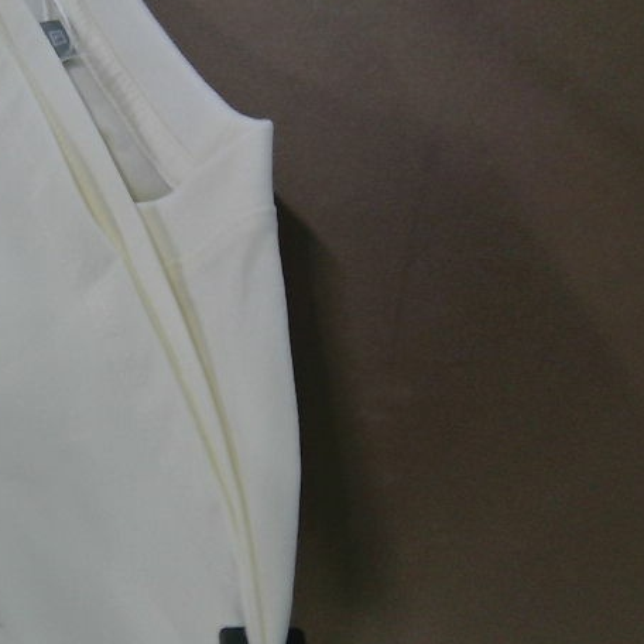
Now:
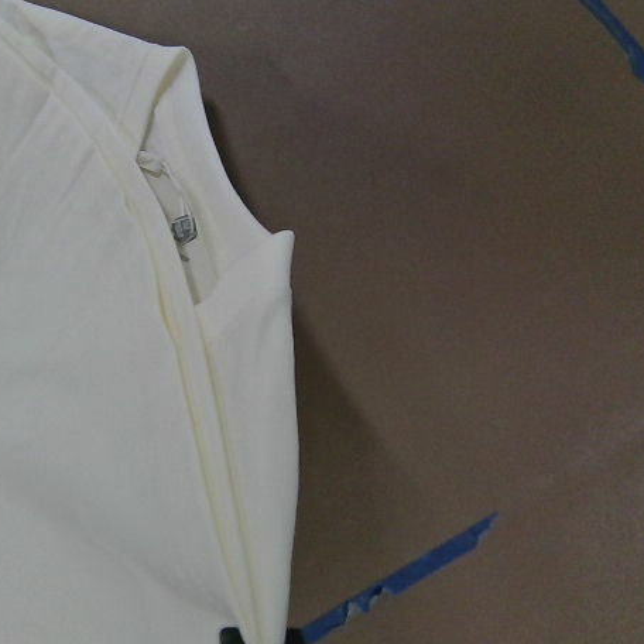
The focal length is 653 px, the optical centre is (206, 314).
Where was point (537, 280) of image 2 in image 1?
out of view
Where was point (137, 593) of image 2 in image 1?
out of view
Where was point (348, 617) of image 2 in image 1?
out of view
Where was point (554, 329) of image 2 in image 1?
out of view
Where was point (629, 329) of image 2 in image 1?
out of view
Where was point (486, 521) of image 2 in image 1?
out of view
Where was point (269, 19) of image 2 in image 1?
out of view
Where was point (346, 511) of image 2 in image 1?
out of view
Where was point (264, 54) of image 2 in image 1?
out of view
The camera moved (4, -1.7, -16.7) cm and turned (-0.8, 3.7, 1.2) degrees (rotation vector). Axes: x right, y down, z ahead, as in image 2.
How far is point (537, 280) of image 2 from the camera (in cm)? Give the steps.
Match in image 1: out of view, so can't triangulate
Depth by eye ≈ 31.8 cm
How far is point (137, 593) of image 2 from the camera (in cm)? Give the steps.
Match in image 1: out of view, so can't triangulate
Depth by eye ≈ 29.6 cm
